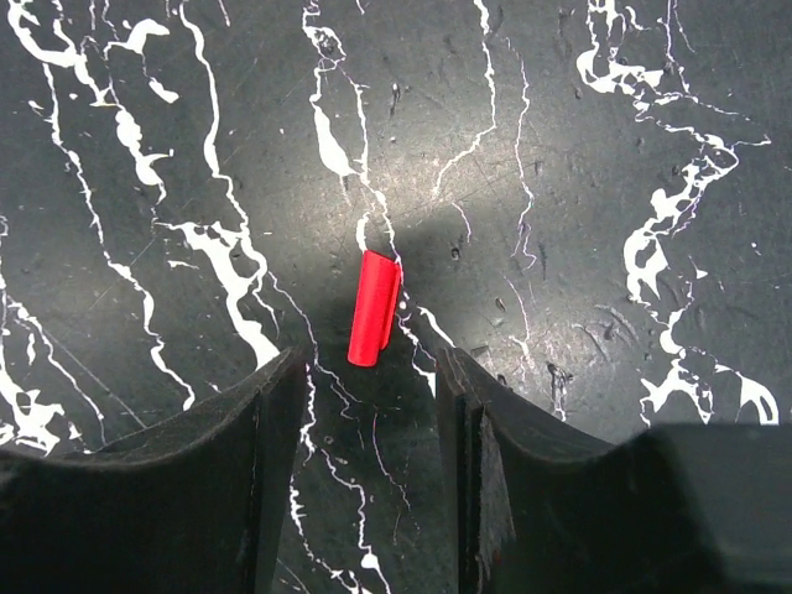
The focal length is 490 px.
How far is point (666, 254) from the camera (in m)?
0.183
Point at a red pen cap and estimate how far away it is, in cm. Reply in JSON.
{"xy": [380, 272], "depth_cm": 17.4}
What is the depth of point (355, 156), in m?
0.179
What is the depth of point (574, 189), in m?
0.180
